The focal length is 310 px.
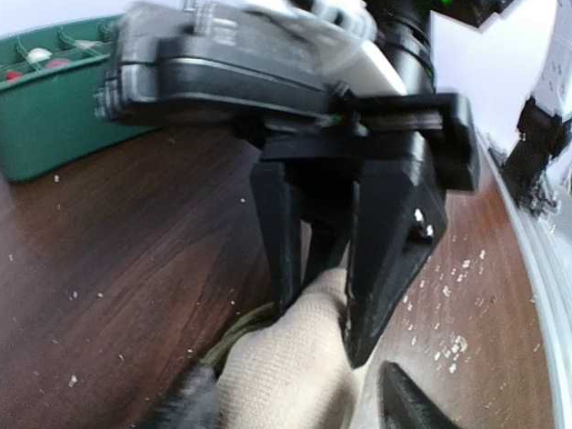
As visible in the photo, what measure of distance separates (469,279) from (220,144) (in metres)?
0.24

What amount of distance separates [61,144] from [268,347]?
0.703 feet

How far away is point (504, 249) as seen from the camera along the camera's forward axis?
25.3 cm

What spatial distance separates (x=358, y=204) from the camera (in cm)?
9.8

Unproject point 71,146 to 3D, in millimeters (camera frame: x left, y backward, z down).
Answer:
(169, -197, -54)

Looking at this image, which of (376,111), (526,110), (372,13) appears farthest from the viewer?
(526,110)

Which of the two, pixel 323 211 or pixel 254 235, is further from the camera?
pixel 254 235

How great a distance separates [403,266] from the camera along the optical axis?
11.8cm

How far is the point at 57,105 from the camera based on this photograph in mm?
166

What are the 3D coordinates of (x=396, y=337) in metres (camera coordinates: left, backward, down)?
(-0.064, -0.160, 0.072)

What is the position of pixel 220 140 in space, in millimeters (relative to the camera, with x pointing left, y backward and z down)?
(62, -277, -70)

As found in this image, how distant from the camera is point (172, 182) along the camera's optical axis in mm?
219

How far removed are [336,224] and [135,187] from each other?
148mm

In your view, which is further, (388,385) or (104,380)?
(104,380)

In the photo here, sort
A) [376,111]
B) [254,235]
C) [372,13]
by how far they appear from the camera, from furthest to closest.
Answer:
1. [254,235]
2. [372,13]
3. [376,111]

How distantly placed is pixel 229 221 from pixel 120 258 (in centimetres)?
7.6

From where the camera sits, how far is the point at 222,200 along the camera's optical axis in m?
0.21

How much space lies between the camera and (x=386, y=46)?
118 mm

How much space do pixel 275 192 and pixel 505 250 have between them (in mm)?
262

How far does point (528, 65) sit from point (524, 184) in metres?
0.32

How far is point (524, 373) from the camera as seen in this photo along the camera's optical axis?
0.15 m

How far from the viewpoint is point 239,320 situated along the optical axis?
0.492 feet

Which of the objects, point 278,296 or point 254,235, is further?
point 254,235
